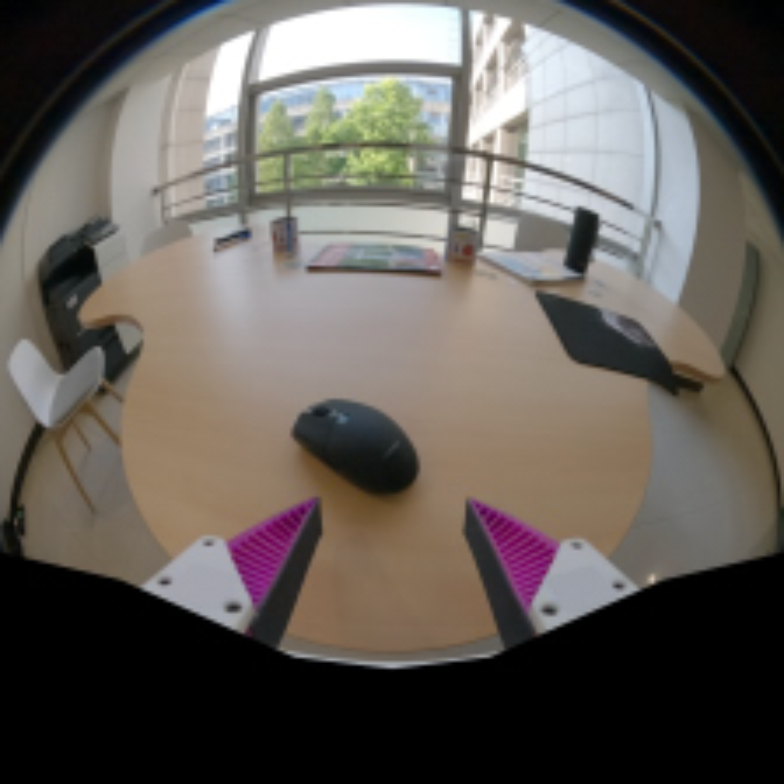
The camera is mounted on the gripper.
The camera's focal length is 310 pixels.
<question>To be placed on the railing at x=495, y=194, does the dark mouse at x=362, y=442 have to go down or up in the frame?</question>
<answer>Up</answer>
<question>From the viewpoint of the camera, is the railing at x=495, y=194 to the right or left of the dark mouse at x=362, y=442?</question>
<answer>Right</answer>
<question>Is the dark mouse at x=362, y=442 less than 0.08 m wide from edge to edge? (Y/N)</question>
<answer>Y</answer>
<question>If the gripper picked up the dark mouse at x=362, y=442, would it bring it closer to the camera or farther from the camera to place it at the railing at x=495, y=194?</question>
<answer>Farther</answer>
